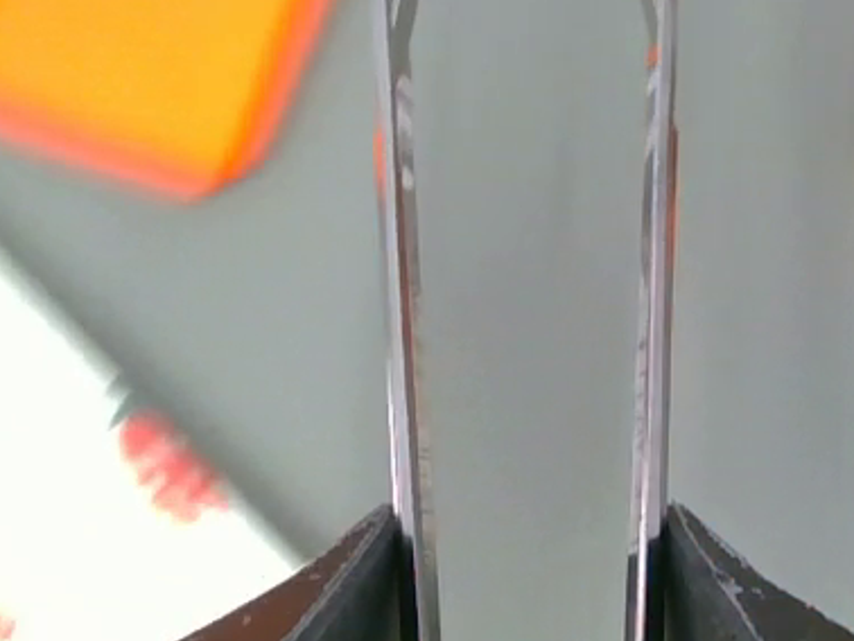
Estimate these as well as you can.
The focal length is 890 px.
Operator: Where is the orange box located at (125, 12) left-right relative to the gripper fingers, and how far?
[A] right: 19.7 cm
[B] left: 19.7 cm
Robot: B
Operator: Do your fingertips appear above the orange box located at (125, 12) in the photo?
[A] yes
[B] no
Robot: B
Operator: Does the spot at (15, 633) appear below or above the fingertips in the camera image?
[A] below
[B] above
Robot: A
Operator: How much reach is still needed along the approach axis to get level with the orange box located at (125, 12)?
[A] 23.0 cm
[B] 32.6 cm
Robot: B
